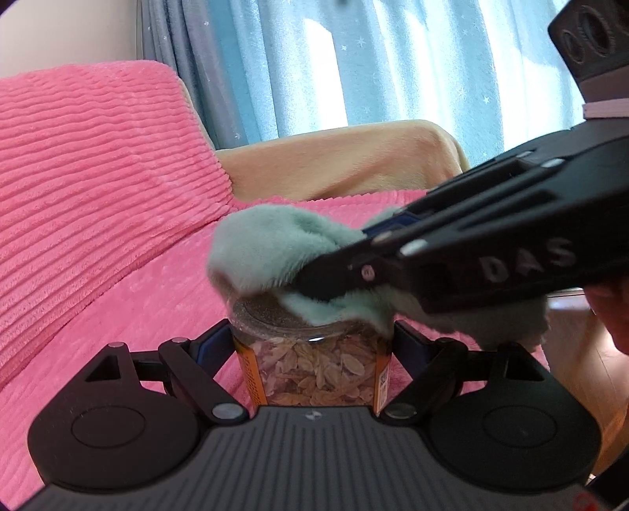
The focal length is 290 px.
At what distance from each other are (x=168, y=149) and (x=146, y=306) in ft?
1.178

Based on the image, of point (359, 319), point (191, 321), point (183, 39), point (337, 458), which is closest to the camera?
point (337, 458)

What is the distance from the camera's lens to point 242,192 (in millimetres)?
729

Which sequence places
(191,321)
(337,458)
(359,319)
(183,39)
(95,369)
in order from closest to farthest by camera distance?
(337,458) → (95,369) → (359,319) → (191,321) → (183,39)

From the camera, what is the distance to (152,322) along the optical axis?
0.298 meters

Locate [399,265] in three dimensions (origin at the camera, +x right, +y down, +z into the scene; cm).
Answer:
(2.7, 0.2, 9.3)

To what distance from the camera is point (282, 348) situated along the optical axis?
4.38 inches

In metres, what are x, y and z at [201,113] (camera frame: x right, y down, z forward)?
(-0.331, -0.424, 0.745)

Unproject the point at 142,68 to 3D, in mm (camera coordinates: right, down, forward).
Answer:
(-396, -436, 487)

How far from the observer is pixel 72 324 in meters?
0.305

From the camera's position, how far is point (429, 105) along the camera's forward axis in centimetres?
65.7

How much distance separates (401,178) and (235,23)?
2.195ft

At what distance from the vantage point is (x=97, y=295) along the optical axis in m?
0.354

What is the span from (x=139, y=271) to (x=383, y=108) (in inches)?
26.96

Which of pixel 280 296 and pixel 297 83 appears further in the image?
pixel 297 83

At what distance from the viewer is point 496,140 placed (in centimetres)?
63.5

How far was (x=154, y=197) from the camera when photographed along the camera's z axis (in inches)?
18.98

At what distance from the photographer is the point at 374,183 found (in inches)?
24.97

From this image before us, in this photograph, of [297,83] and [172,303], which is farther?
[297,83]

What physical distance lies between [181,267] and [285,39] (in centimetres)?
64.5

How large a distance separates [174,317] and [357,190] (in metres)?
0.482

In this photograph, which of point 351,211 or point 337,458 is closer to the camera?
point 337,458

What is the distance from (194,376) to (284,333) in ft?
0.144
